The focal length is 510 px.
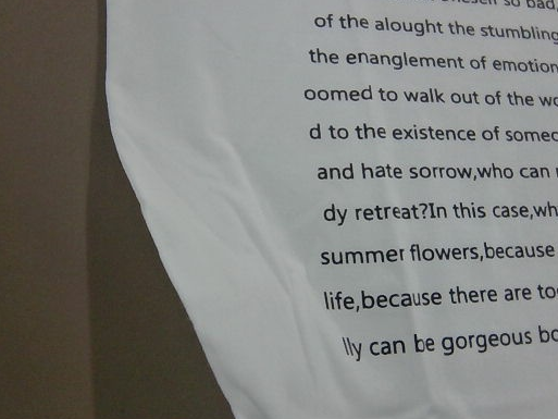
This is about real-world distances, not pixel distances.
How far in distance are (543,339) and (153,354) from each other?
0.657 feet

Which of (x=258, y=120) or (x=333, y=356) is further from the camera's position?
(x=258, y=120)

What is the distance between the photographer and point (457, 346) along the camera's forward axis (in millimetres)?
260

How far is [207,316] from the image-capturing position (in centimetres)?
22.6

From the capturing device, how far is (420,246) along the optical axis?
269mm

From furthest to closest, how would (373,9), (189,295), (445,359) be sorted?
(373,9)
(445,359)
(189,295)

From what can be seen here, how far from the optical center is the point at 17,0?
0.256 meters

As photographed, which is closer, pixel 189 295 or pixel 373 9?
pixel 189 295

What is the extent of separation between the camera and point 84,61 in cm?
25.6

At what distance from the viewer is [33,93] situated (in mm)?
247

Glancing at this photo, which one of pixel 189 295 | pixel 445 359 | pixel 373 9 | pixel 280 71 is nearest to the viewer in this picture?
pixel 189 295

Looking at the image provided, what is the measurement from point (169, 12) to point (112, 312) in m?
0.159

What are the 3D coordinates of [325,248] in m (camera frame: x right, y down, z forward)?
(0.024, 0.020, 0.259)

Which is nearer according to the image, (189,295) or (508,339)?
(189,295)

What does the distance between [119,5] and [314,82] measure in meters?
0.112

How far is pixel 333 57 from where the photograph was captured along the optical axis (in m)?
0.286

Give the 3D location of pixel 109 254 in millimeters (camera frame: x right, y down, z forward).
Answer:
(-81, 21, 237)

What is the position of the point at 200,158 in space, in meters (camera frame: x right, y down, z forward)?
(-0.040, -0.026, 0.257)

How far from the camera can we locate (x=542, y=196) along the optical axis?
0.293 m

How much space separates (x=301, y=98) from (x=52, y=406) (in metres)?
0.193

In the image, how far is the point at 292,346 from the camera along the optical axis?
0.231 metres

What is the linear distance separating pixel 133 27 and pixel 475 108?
0.197 metres

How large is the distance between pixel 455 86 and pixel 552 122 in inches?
2.52
